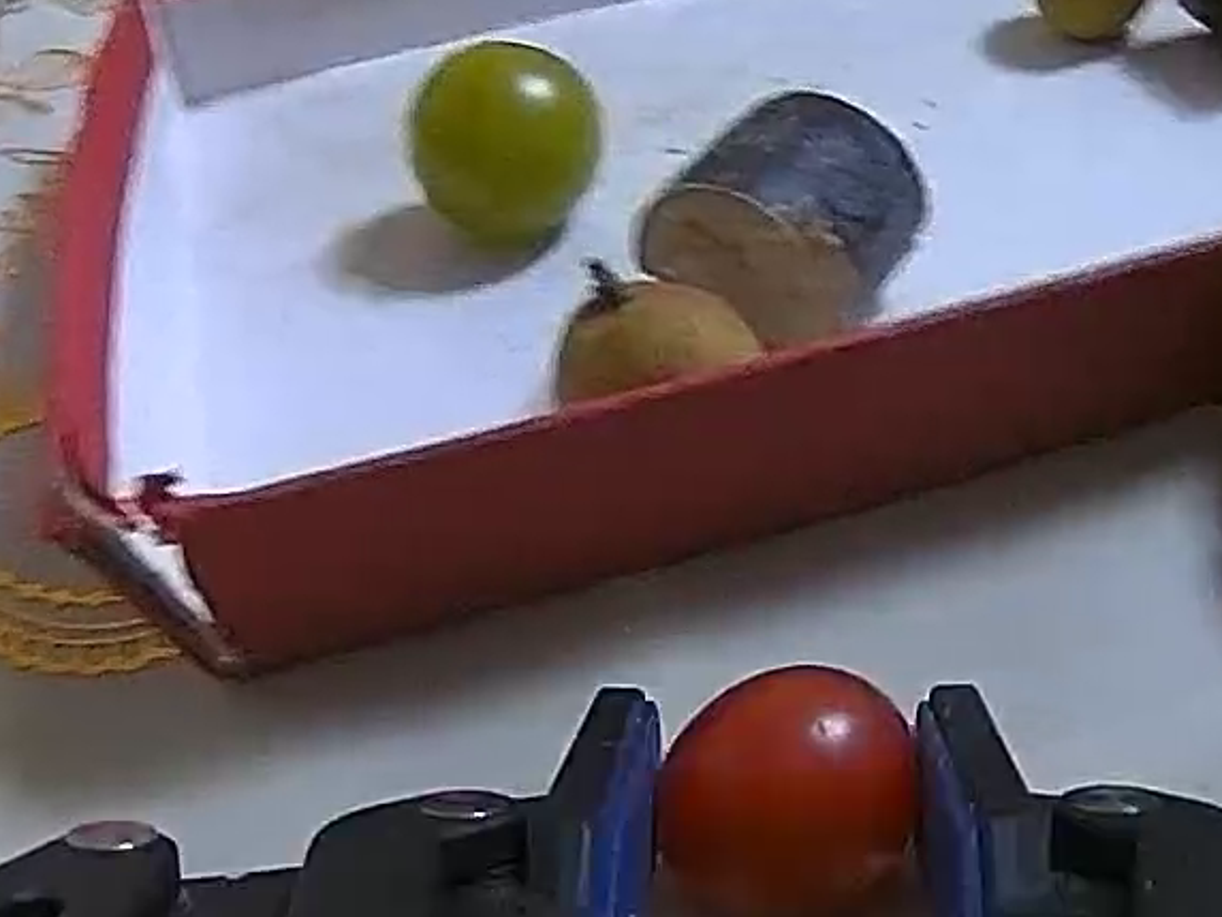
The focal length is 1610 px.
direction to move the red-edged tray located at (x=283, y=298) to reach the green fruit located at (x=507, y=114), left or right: right
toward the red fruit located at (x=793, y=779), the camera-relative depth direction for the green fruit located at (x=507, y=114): closer
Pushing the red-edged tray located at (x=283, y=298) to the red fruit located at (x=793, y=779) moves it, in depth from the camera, closer
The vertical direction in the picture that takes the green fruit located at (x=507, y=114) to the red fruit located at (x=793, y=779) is down.
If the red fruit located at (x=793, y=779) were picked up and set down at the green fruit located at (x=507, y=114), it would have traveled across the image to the left.
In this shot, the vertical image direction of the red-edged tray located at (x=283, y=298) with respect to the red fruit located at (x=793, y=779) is up.
